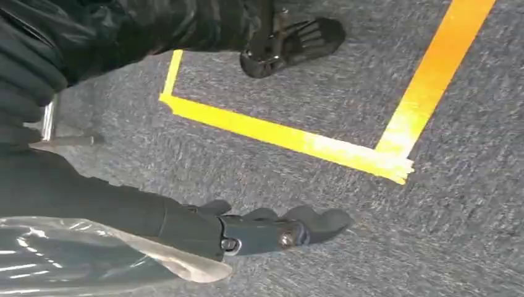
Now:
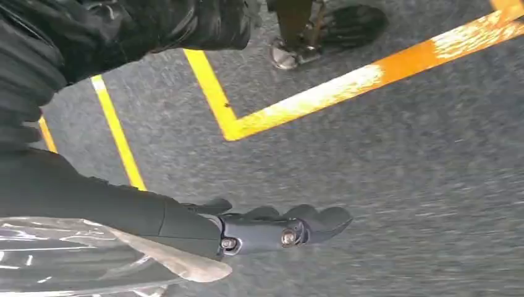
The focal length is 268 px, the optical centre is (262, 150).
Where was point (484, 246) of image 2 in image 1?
[435, 237]
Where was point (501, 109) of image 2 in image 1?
[447, 114]
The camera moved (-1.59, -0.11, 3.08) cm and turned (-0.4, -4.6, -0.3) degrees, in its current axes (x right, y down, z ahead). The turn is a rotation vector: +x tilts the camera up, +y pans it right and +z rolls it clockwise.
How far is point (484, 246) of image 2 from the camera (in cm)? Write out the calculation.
Match in image 1: (435, 237)
Lens distortion: small
Without the rotation = (435, 237) rotated by (0.4, 4.6, 0.3) degrees = (466, 241)
Shift in x = 466 - 484 = -18 px
Pixels from centre = 466 - 262 = 204 px
Depth = (focal length * move right - pixels from centre * move ahead) / shift = (268 * (-1.59) - 204 * 3.08) / (-18) = (-426.12 - 628.32) / (-18) = -1054.44 / (-18) = 58.6 cm
